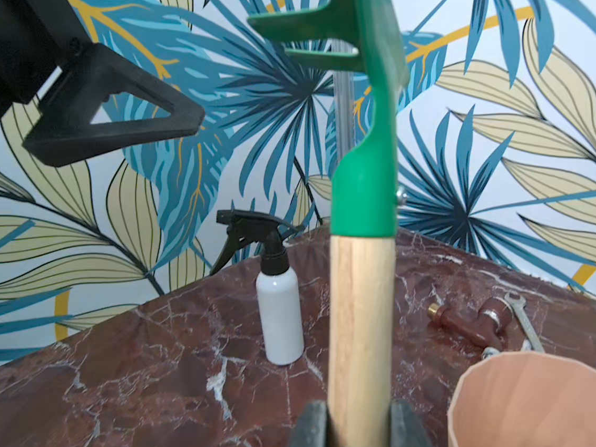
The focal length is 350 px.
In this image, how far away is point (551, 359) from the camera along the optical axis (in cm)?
24.1

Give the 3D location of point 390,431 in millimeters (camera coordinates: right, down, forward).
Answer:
(22, 46, 82)

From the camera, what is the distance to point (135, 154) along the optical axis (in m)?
0.604

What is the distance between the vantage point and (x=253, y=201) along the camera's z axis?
75.0 cm

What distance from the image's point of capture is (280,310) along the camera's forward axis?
1.365 ft

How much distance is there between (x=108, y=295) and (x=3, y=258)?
14.2cm

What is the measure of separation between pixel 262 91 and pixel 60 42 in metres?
0.526

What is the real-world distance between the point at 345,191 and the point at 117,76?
17.7 cm

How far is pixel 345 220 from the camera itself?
0.273 ft

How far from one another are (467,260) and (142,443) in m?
0.521

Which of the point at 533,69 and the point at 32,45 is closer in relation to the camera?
the point at 32,45

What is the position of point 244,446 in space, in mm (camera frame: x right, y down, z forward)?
(-48, 202, 362)

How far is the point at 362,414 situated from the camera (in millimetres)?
80

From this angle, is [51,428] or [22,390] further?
[22,390]

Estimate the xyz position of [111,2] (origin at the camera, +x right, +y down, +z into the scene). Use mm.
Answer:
(-249, -284, 533)

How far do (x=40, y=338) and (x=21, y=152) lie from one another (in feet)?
0.846

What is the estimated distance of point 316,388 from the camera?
0.408 meters

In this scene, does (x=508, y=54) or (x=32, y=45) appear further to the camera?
(x=508, y=54)

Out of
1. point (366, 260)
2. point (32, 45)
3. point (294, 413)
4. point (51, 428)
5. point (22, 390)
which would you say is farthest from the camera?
point (22, 390)

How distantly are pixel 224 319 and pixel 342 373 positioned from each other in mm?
481

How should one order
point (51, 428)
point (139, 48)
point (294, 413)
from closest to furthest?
point (294, 413) < point (51, 428) < point (139, 48)

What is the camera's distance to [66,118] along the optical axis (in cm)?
19.4

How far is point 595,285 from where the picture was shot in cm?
48.4
